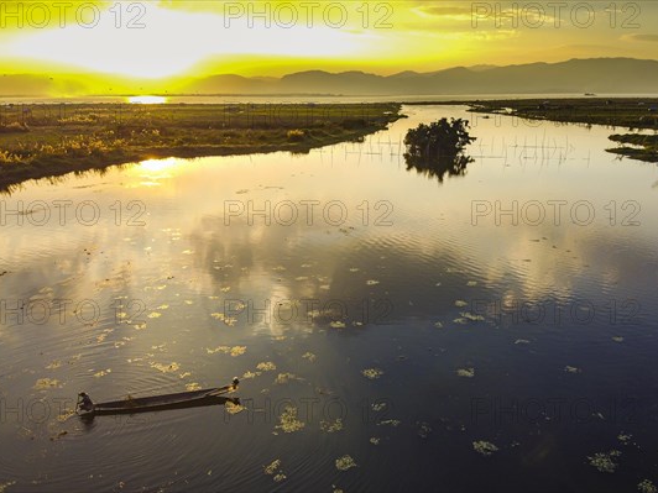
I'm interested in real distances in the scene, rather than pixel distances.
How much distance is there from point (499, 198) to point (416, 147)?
95.9 ft

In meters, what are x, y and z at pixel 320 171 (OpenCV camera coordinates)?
(-0.87, -8.39, 52.28)

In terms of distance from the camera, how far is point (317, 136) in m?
80.0

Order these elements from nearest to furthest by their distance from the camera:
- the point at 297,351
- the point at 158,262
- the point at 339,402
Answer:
the point at 339,402 → the point at 297,351 → the point at 158,262

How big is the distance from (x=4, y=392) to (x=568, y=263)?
2441 centimetres

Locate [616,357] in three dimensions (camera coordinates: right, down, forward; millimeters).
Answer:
(9843, 3810, 15747)

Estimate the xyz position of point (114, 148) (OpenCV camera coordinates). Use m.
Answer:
(-26.88, -12.26, 59.90)

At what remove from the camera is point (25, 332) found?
1785cm

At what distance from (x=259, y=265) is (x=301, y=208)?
12.4 meters

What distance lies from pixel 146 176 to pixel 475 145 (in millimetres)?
49067

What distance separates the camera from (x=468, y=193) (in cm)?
4150

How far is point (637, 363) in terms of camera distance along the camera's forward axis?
15.3 metres

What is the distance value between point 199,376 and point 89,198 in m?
30.0

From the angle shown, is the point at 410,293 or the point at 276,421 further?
the point at 410,293

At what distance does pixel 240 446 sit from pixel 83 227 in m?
24.2

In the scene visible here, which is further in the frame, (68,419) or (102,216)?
(102,216)

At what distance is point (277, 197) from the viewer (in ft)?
131

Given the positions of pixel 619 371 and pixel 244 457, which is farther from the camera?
pixel 619 371

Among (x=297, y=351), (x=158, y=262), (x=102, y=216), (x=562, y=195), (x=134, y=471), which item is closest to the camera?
(x=134, y=471)

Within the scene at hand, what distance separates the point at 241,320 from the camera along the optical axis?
18.7 m

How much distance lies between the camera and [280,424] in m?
13.1

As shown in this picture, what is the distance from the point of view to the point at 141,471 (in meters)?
11.5

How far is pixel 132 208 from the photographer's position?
119 feet
